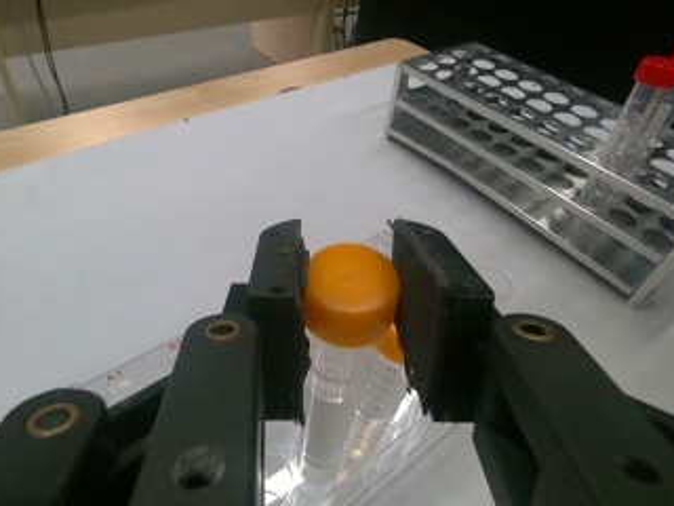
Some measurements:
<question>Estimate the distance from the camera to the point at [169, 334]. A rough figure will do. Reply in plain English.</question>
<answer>The point at [169, 334] sits 254 millimeters from the camera.</answer>
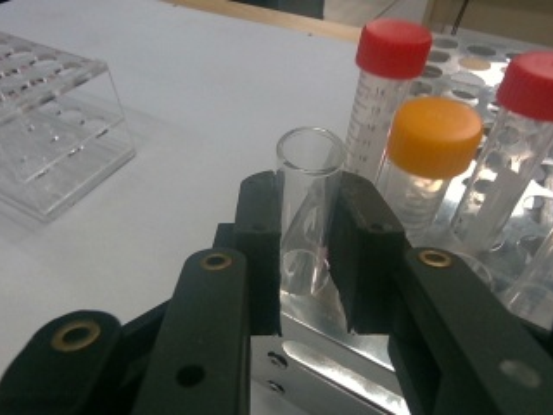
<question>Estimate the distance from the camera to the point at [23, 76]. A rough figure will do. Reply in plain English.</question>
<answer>The point at [23, 76] sits 221 millimeters from the camera.</answer>
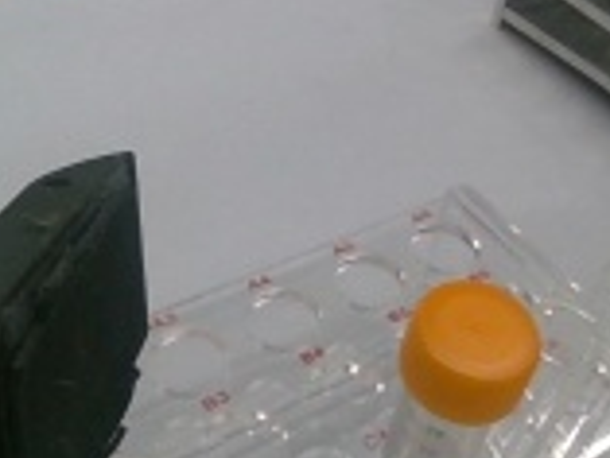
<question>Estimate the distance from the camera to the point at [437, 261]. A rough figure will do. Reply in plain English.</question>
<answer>The point at [437, 261] sits 212 millimeters from the camera.</answer>
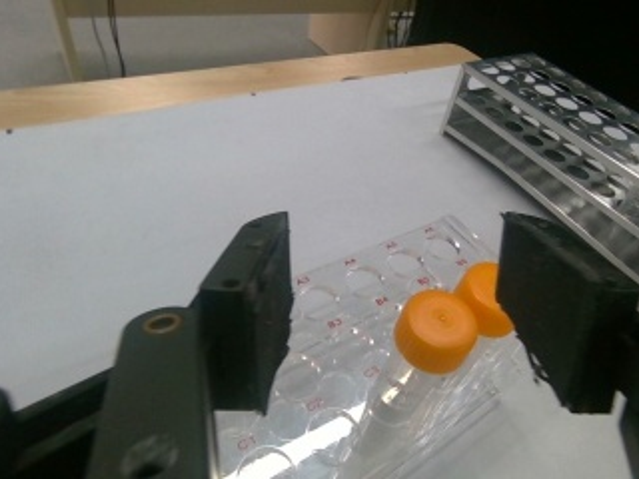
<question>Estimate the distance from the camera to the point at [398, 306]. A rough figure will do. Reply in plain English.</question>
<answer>The point at [398, 306] sits 181 millimeters from the camera.</answer>
